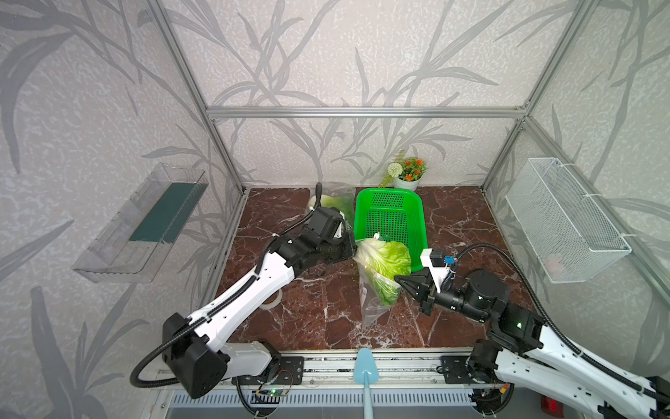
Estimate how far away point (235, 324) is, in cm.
44.0
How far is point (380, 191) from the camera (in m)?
1.091
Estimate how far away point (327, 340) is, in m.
0.807
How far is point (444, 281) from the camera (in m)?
0.531
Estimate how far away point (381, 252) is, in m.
0.652
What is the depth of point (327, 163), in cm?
117.7
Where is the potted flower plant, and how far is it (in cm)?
(406, 175), 110.1 cm
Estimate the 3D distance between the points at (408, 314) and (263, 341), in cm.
45.8
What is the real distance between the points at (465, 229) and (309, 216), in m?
0.763
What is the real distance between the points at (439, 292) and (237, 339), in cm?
65.0
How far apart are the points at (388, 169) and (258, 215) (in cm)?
60.5
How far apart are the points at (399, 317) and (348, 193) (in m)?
0.527
